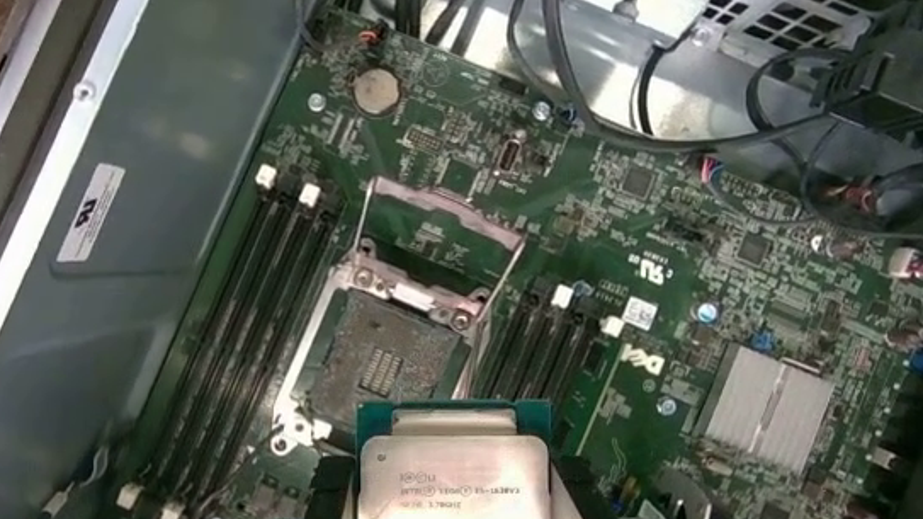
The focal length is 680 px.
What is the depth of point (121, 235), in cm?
21.4
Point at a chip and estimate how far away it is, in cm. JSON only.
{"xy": [753, 249], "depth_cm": 29.6}
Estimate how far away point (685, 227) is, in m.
0.297
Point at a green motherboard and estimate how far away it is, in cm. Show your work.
Location: (648, 303)
Endpoints: (212, 250), (844, 515)
Size in pixels = sqrt((844 - 212)^2 + (515 - 250)^2) = 685 px
Real size: about 29.9 cm
Depth = focal length * real size / size in pixels = 680 * 29.9 / 685 = 29.7 cm
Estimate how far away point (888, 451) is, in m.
0.286
